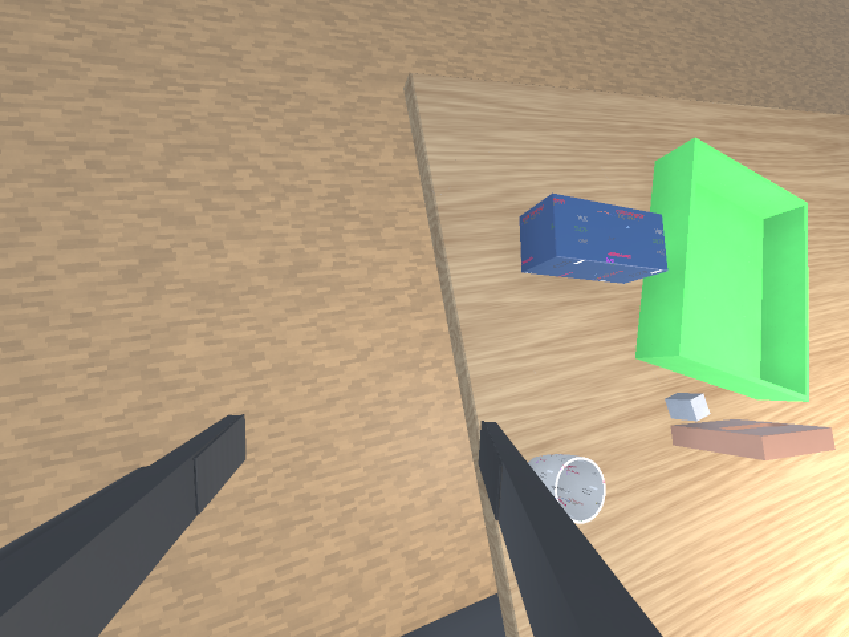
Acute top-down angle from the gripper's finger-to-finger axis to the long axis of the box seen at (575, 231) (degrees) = 2°
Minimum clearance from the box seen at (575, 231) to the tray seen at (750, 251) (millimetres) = 32 millimeters
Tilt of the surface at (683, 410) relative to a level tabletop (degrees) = 90°
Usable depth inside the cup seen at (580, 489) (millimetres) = 62 millimeters
